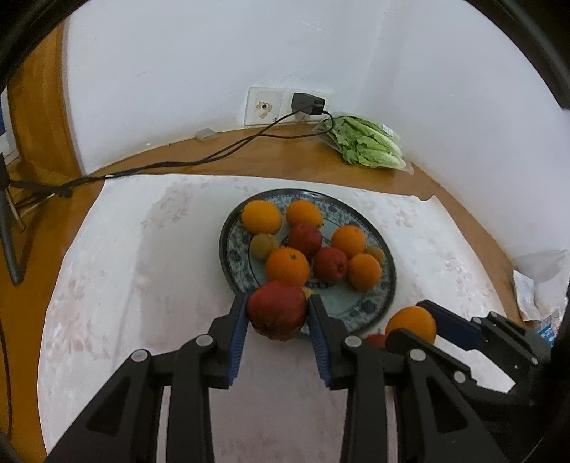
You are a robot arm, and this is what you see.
how wide would u say the red apple is
Use a full sentence.
Answer:
The physical width of the red apple comes out to 31 millimetres.
Estimate depth: the red apple. Use a full sentence.
Answer:
The estimated depth of the red apple from the camera is 102 millimetres.
I want to know how far the blue patterned plate is from the camera. Use a full sentence.
Answer:
The camera sees the blue patterned plate at a depth of 181 millimetres.
